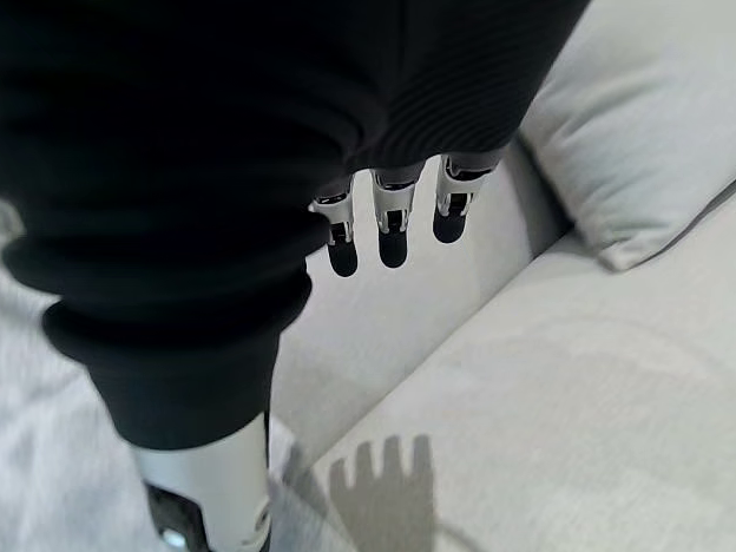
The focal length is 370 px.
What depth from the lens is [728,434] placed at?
22.7 cm

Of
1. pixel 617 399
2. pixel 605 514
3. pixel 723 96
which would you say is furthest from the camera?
pixel 723 96

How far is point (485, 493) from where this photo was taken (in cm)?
23.3

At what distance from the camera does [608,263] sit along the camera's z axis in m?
0.406

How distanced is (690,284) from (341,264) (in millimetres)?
345

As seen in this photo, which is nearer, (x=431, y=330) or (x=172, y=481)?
(x=172, y=481)

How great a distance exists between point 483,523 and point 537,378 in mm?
126

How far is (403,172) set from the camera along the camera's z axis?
13.3 centimetres

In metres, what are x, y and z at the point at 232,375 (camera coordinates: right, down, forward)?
(-0.022, 0.016, 0.059)

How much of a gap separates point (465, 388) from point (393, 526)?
0.125m

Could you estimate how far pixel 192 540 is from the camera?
71 mm

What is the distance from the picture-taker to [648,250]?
389 mm

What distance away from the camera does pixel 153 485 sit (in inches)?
2.56

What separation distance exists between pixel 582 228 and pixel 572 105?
131mm

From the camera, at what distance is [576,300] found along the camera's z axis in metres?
0.372

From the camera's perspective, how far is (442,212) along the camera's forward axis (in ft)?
0.619

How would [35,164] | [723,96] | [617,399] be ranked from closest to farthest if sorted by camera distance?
[35,164] → [617,399] → [723,96]

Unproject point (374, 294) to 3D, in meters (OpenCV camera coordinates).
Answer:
(0.006, 0.019, 0.376)

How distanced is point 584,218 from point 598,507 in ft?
1.036

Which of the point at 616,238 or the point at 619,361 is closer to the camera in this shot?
the point at 619,361

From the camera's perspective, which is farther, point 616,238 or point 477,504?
point 616,238

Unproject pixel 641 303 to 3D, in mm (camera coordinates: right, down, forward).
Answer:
(243, 25, 344)

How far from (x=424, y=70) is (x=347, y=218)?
9.7cm
